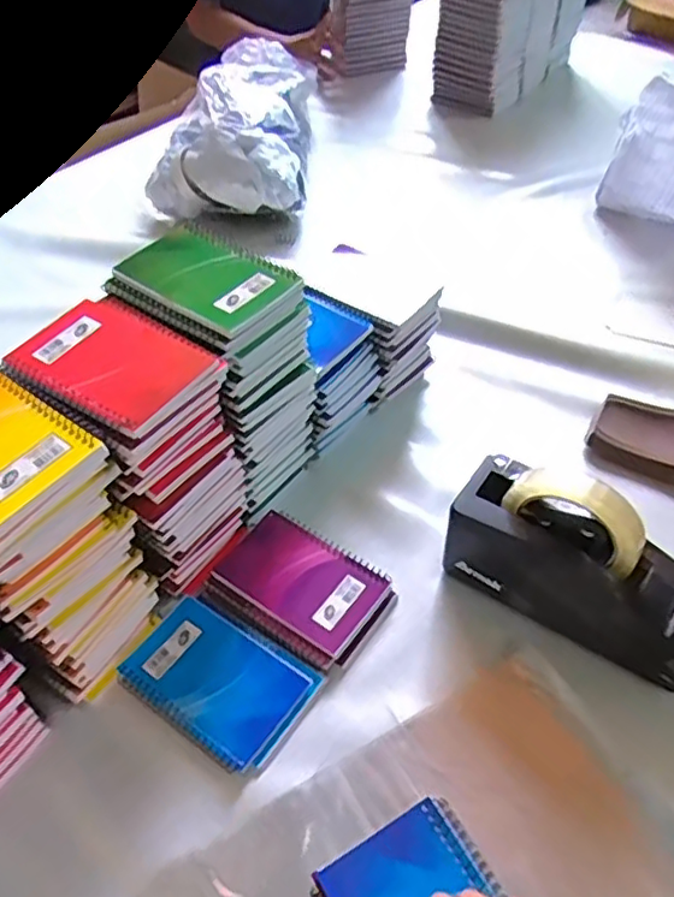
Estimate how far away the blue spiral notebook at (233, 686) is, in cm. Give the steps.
Opposite edges: (152, 631), (287, 732)
Real size: about 13.0 cm
Size in the image = sqrt((287 - 152)^2 + (732 - 631)^2) = 169 px
Focal length: about 690 px
Depth = focal length * real size / size in the image = 690 * 13.0 / 169 = 53.1 cm
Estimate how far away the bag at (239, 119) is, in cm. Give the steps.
Opposite edges: (246, 39), (246, 215)
Real size: about 26.6 cm
Size in the image = 215 - 39 = 176 px
Depth = focal length * real size / size in the image = 690 * 26.6 / 176 = 104.3 cm
